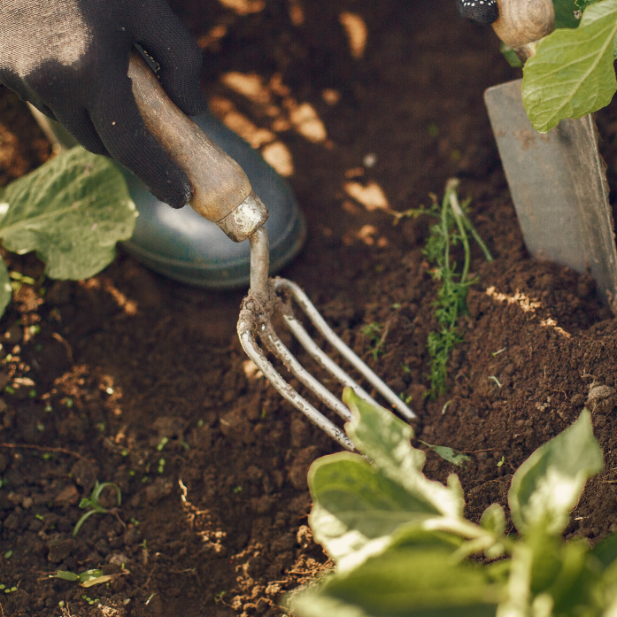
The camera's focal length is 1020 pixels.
(1) If you stretched a string from the metal trowel blade near (558, 188) straight to the dotted grip glove near (77, 22), how long would it be?
A) 14.3 centimeters
B) 29.5 centimeters
Solution: B
(2) Camera-to-dotted grip glove near (77, 22) range?
A) 52.9 centimeters
B) 27.5 centimeters
Solution: A
(3) am i right that the hand fork is further from camera than the spot at (285, 3)
A) No
B) Yes
Solution: A
(4) Tell me how far into the scene the metal trowel blade sits, measured from the camera.
A) 38.8 centimeters
B) 63.2 centimeters
Solution: B
(5) what depth is the small weed sprout near (448, 277) at
A) 66.9 centimeters
B) 36.9 centimeters
Solution: A
